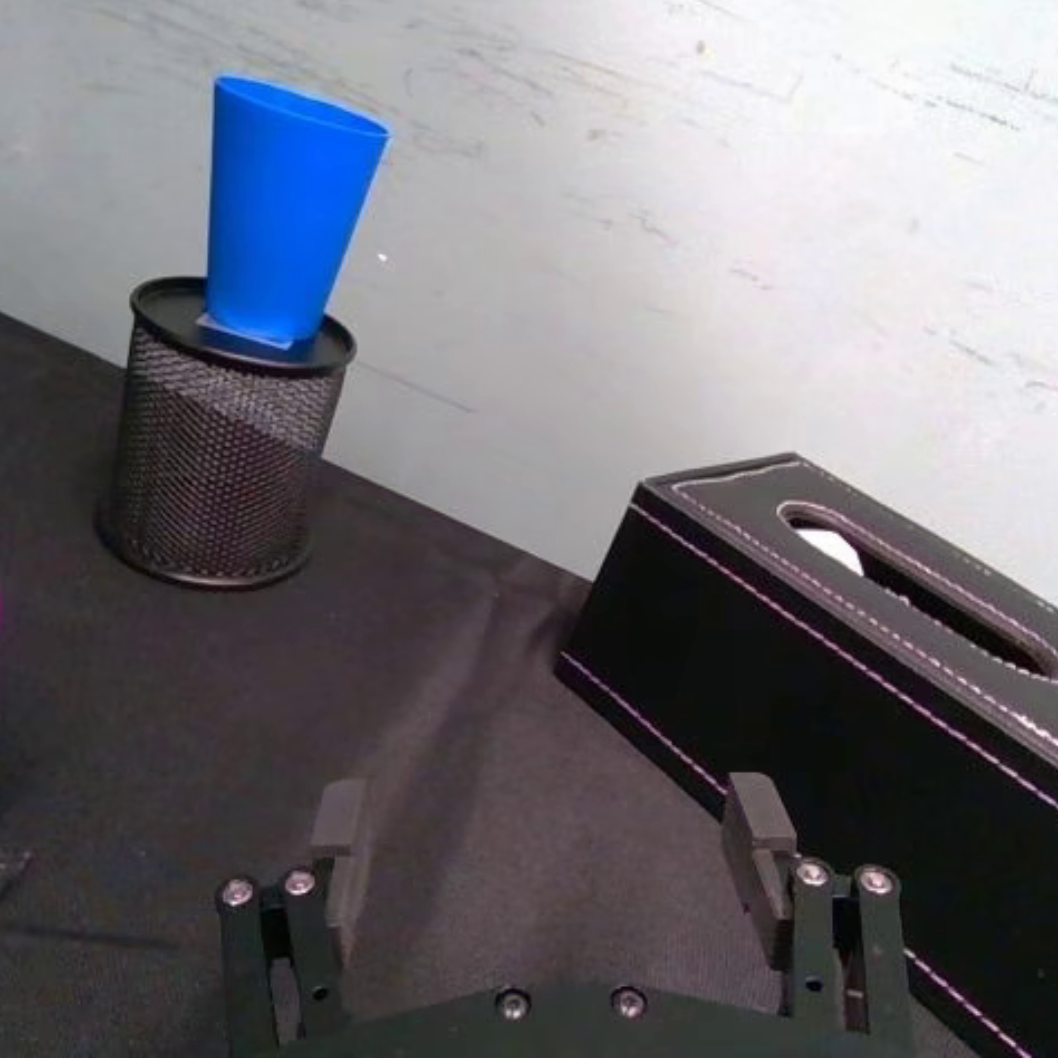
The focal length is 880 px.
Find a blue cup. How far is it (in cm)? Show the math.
Location: (293, 155)
Edge pixels: (211, 195), (349, 241)
Size in the image = √((349 - 211)² + (241 - 195)²) = 145 px
True size ≈ 5.0 cm
Distance = focal length × true size / size in the image = 880 × 5.0 / 145 = 30.3 cm
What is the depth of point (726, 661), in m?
0.31
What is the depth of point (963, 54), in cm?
51.6
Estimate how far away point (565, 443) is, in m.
0.70
